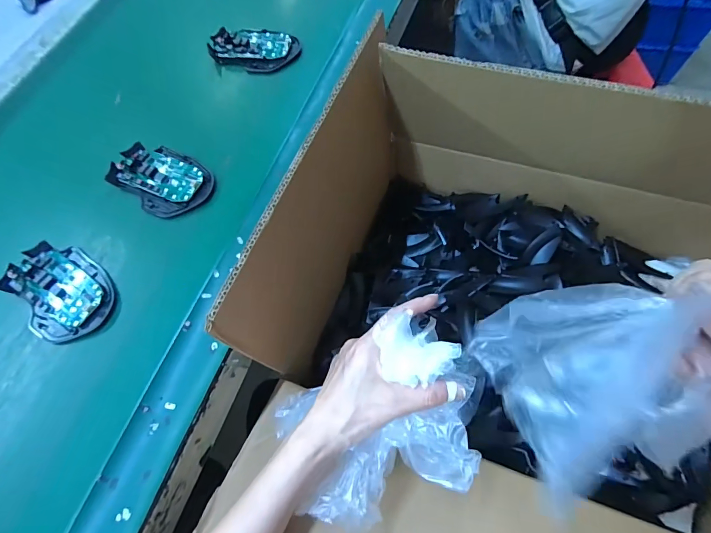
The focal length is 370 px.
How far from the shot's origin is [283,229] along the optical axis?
0.434 metres

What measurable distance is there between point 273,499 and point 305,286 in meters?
0.248

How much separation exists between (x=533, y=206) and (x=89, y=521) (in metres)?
0.590

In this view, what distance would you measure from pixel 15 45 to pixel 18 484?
58.1 cm

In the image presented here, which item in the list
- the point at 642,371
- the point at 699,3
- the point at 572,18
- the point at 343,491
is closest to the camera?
the point at 642,371

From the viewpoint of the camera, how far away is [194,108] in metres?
0.796

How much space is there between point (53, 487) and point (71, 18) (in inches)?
24.55

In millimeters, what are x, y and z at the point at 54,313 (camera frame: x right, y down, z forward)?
(-278, 43, 342)

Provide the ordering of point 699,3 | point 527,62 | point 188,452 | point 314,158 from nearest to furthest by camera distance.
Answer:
point 188,452, point 314,158, point 527,62, point 699,3

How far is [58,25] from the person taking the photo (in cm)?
54.5

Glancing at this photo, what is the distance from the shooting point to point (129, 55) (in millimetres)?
644

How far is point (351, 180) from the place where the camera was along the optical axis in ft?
1.618

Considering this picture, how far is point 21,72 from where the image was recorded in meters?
0.497

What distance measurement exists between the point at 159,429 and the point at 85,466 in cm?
6.0

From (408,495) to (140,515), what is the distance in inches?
8.25

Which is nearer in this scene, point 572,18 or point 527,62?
point 572,18

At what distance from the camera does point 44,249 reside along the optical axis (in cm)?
36.6

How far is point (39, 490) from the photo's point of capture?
0.287 meters

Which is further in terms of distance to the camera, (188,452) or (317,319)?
(317,319)

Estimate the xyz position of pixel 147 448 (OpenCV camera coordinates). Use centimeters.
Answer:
(-16.2, 14.1, 28.9)

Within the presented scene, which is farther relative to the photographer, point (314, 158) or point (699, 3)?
point (699, 3)

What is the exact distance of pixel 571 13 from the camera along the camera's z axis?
612 mm

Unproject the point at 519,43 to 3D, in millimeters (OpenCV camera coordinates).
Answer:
(302, -411, 685)
